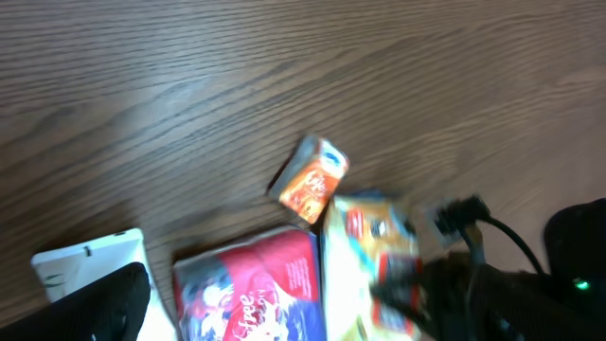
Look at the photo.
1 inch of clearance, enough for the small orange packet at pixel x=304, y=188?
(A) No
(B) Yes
(A) No
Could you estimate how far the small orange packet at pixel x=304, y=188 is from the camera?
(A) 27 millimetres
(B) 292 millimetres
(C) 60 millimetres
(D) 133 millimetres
(B) 292 millimetres
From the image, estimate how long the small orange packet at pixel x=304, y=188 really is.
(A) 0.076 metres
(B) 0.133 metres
(A) 0.076 metres
